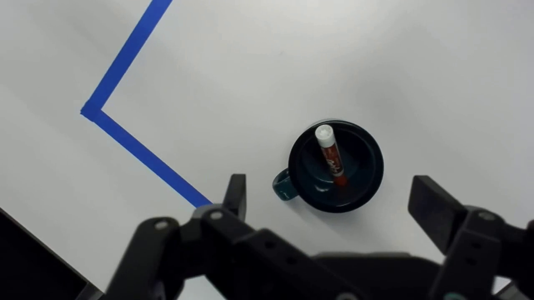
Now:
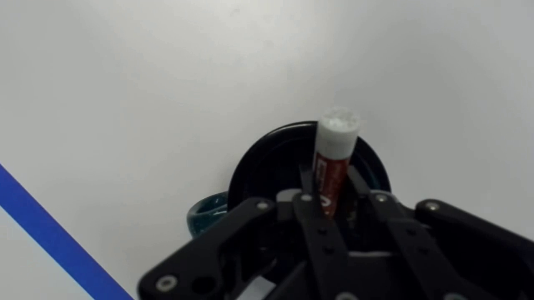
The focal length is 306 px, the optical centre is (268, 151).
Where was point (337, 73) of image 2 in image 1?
[355, 80]
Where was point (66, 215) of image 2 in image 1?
[206, 191]
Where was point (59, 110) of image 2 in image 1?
[192, 133]
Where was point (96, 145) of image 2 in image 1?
[215, 150]
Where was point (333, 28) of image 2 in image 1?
[348, 49]
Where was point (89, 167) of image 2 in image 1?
[213, 163]
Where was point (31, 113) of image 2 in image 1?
[178, 137]
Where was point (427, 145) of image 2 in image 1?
[430, 118]
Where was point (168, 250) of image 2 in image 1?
[264, 205]
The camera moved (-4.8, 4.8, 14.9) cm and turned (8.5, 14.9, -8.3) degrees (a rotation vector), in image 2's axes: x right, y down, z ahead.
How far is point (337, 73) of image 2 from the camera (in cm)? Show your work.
Same point in image 1: (355, 80)
Lens distortion: small
Corrected for the turn = (355, 80) rotated by (-8.5, -14.9, 8.3) degrees = (278, 135)
Shift in y = 135 - 73 = 62 px
Pixels from centre = 135 - 151 = -16 px
Depth = (focal length * move down - pixels from centre * move ahead) / shift = (306 * 4.8 - (-16) * 14.9) / 62 = (1468.8 - (-238.4)) / 62 = 1707.2 / 62 = 27.5 cm
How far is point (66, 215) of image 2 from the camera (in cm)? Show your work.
Same point in image 1: (206, 191)
Lens distortion: small
Corrected for the turn = (206, 191) rotated by (-8.5, -14.9, 8.3) degrees = (103, 228)
Shift in x = 103 - 66 = 37 px
Pixels from centre = 103 - 268 = -165 px
Depth = (focal length * move right - pixels from centre * move ahead) / shift = (306 * (-4.8) - (-165) * 14.9) / 37 = (-1468.8 - (-2458.5)) / 37 = 989.7 / 37 = 26.7 cm
